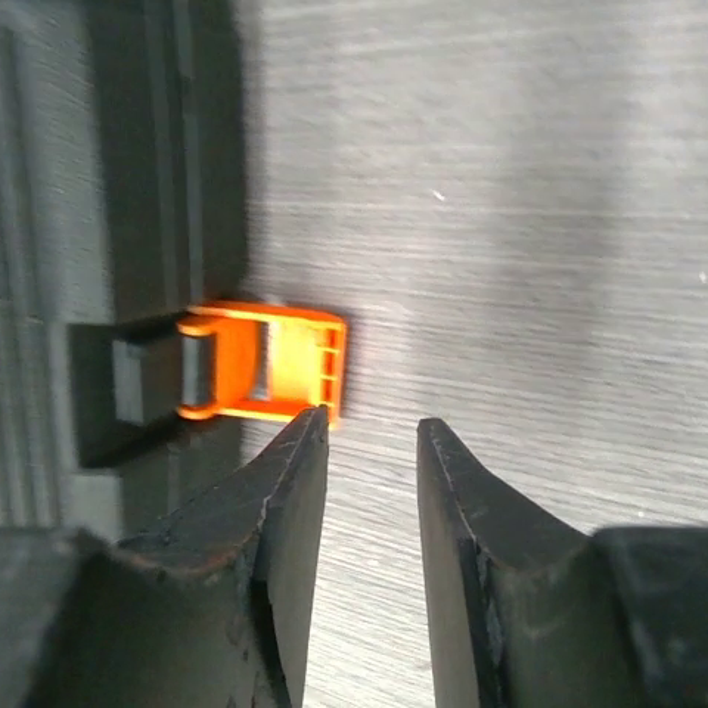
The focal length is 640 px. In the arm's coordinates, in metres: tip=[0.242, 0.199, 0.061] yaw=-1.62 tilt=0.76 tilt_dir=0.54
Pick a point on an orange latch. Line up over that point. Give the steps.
Orange latch: at (303, 362)
Spot straight below the gripper: (447, 374)
Offset right in the image ≈ -0.045 m
Offset up in the image ≈ 0.000 m
Image right, in the arm's axes = (cos(yaw), sin(yaw)) = (cos(-1.62), sin(-1.62)) = (-0.049, -0.999)
Image up, in the arm's axes = (-sin(yaw), cos(yaw)) = (0.999, -0.049)
Move = offset right · image right + offset up · image up = -0.045 · (-0.049, -0.999) + 0.000 · (0.999, -0.049) = (0.002, 0.045) m
Target = tip + move = (0.242, 0.199) + (0.002, 0.045) = (0.244, 0.244) m
Distance to move = √(0.002² + 0.045²) = 0.045 m
Lined up already (within 0.02 m)? 0.045 ≥ 0.02, so no
